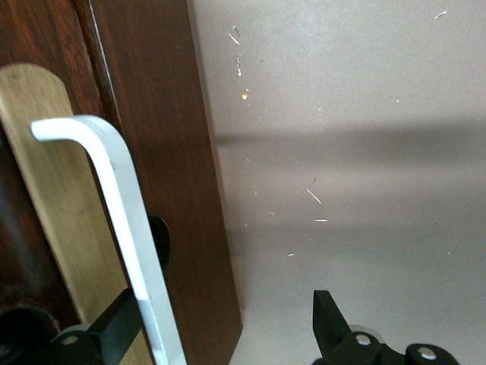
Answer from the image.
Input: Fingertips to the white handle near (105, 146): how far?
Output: approximately 10 cm
